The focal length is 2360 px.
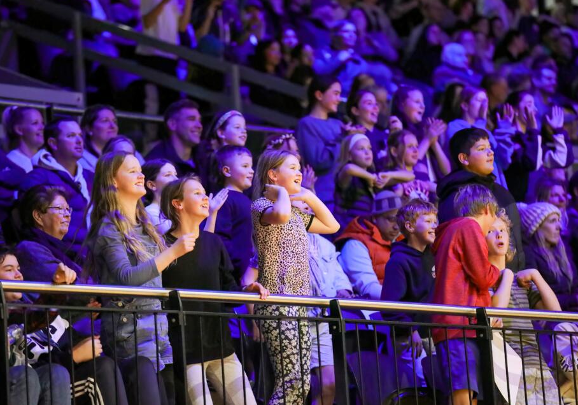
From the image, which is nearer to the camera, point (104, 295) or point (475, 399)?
point (104, 295)

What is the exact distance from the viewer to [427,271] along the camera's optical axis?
14781mm

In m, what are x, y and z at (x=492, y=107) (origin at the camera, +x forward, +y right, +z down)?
(21.22, 1.83, -0.86)

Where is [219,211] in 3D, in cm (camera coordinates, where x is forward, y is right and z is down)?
(1457, -43, 6)

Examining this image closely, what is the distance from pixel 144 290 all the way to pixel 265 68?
40.2 ft

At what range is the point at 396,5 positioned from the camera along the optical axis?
30444 mm

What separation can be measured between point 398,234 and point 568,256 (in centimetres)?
199

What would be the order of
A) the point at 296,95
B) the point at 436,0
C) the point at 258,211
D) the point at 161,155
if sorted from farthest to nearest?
the point at 436,0 > the point at 296,95 > the point at 161,155 > the point at 258,211

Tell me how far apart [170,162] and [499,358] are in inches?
112

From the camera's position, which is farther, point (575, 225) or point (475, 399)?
point (575, 225)

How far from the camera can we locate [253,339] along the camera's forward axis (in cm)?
1406

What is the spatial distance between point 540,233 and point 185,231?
5.13 m

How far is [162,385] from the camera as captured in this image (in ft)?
39.2

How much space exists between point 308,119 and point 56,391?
761cm

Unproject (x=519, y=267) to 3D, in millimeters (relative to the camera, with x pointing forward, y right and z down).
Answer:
(15188, 1481, 420)

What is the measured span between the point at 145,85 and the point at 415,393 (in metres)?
9.32

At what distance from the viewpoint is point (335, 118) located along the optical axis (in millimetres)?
19064

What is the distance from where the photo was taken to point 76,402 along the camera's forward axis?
37.2 ft

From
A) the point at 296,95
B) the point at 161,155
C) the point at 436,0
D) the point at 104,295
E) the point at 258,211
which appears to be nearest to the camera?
the point at 104,295

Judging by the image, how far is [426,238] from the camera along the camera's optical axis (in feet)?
49.5

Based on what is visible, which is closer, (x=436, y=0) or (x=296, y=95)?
(x=296, y=95)

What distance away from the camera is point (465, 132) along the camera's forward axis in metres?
15.4

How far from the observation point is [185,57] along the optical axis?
71.8 feet
